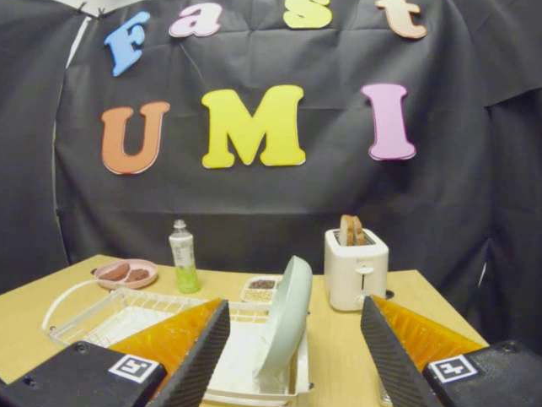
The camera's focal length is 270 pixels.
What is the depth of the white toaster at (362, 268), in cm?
56.1
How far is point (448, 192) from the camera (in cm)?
88.1
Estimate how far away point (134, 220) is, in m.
0.873
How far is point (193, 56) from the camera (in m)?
0.856
